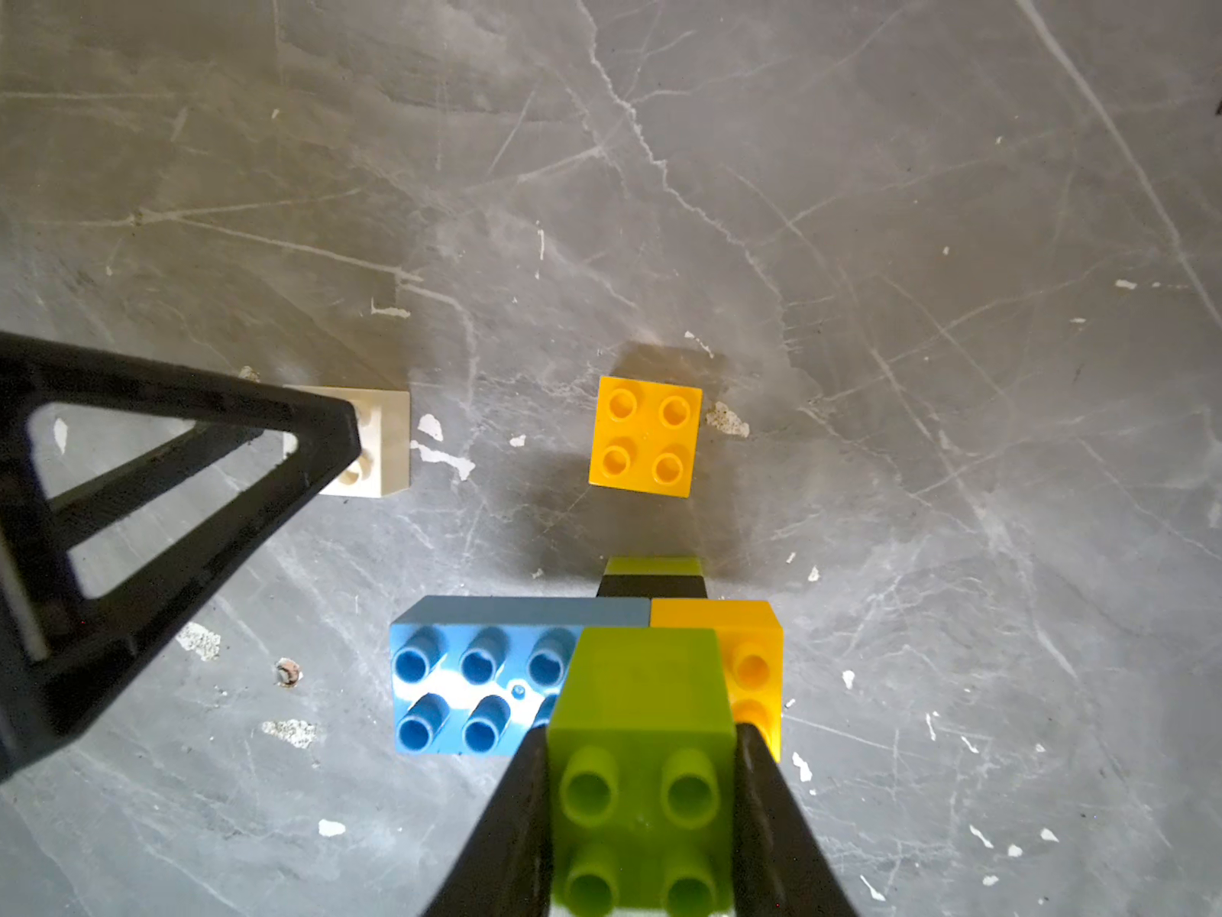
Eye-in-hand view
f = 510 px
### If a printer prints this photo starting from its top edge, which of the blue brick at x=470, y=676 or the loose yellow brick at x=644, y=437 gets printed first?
the loose yellow brick

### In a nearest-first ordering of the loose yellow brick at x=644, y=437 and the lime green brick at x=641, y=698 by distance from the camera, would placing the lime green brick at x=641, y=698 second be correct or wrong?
wrong

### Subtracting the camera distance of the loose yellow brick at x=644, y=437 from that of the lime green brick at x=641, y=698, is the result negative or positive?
negative

